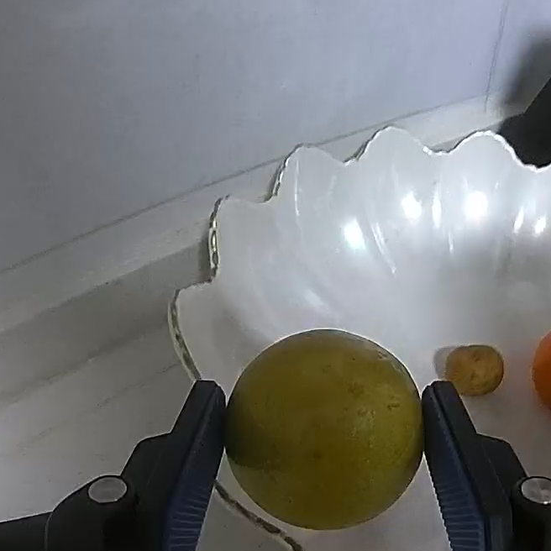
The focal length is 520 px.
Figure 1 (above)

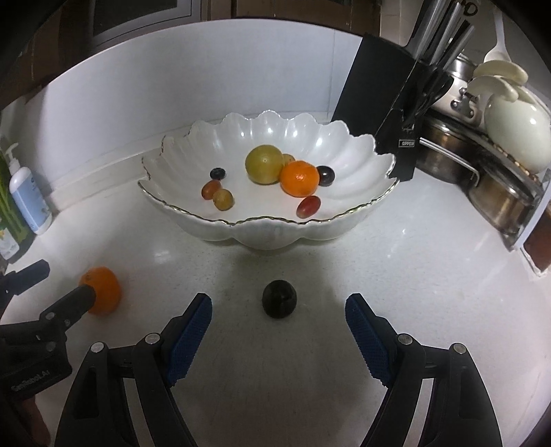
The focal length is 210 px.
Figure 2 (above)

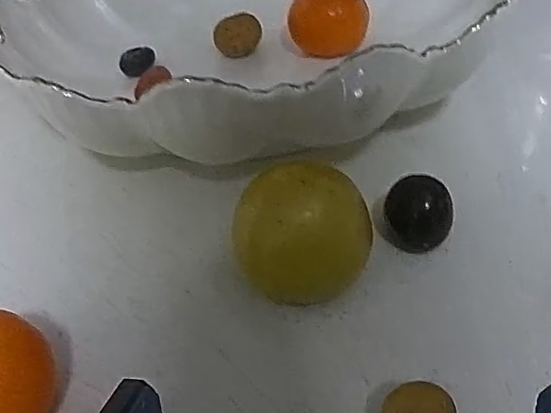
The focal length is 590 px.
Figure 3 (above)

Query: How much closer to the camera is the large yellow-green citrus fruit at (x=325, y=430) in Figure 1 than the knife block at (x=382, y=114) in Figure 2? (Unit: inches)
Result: 5.3 in.
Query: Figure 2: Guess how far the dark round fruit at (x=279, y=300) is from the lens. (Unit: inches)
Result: 5.6 in.
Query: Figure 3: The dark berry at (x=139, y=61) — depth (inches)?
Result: 11.9 in.
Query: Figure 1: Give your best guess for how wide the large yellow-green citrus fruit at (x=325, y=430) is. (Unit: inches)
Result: 1.6 in.
